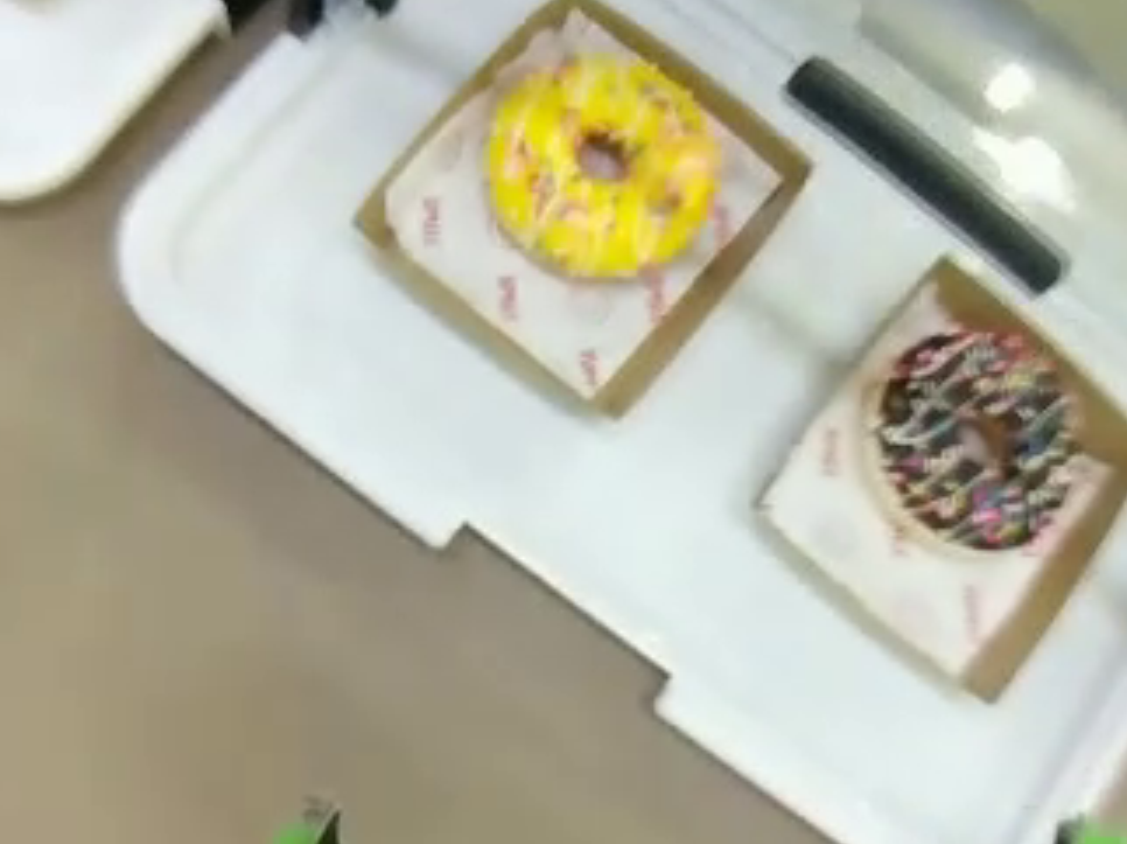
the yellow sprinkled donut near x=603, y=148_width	92mm
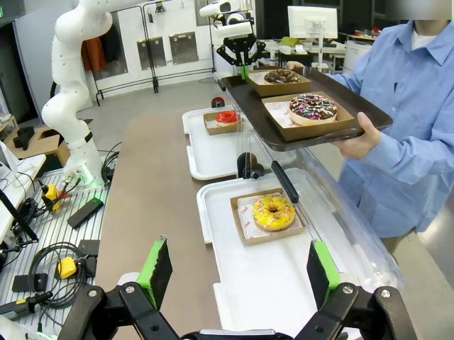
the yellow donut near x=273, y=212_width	91mm
